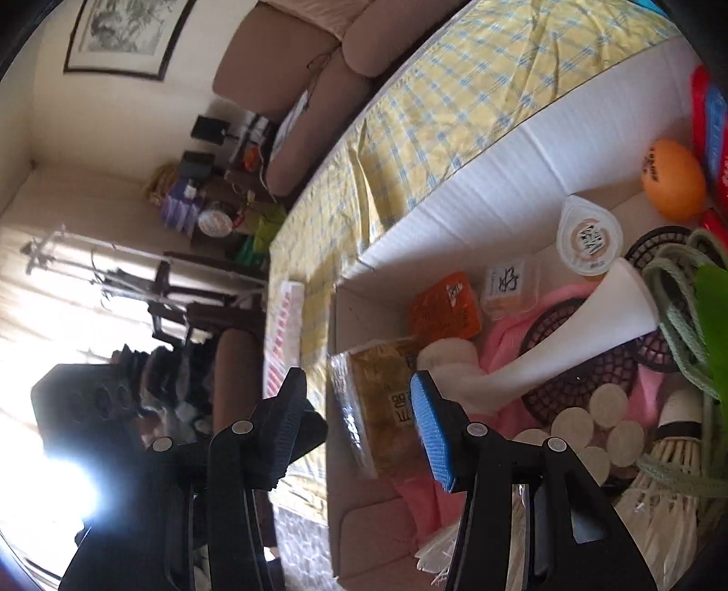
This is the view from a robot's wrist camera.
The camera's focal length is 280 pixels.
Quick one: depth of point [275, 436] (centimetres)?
7.4 cm
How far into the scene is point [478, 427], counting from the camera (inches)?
2.9 in
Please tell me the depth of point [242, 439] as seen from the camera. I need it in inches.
2.7 in
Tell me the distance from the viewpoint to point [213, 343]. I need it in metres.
0.984 m
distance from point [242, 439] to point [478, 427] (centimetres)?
7.1 cm
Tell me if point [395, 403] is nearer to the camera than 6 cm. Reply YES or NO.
NO
